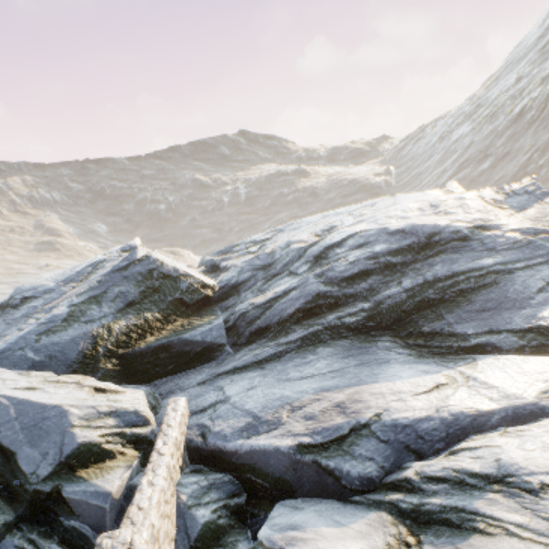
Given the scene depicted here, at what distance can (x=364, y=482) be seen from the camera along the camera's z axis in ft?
28.1

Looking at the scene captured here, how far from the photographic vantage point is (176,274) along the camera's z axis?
1673 centimetres

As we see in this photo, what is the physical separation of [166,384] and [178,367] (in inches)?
27.5

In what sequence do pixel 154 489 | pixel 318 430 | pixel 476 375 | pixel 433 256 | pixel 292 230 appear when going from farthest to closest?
pixel 292 230 → pixel 433 256 → pixel 476 375 → pixel 318 430 → pixel 154 489

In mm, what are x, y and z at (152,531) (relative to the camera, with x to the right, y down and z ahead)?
(-1830, 3862, 6594)

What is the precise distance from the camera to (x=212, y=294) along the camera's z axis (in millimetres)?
17919

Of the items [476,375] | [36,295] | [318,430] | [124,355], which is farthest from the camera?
[36,295]

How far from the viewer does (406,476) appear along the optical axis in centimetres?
823

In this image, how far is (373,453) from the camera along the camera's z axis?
29.6 feet

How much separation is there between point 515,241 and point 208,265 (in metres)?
11.9

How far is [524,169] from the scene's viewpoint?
83650mm

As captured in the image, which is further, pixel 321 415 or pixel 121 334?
pixel 121 334

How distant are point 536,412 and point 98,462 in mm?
8542

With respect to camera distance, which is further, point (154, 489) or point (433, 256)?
point (433, 256)

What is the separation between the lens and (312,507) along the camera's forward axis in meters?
8.63

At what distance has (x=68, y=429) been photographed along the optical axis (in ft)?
29.4

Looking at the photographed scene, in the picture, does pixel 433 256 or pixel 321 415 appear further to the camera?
pixel 433 256

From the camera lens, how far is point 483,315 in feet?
44.1

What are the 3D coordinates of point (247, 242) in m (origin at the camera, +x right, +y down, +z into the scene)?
(-1.32, -1.32, 22.84)

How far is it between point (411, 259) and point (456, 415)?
704 centimetres

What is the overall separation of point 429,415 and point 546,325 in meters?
4.67

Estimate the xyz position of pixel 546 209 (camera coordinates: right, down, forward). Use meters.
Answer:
(8.91, -1.95, 17.24)

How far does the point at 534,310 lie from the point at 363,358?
453 centimetres
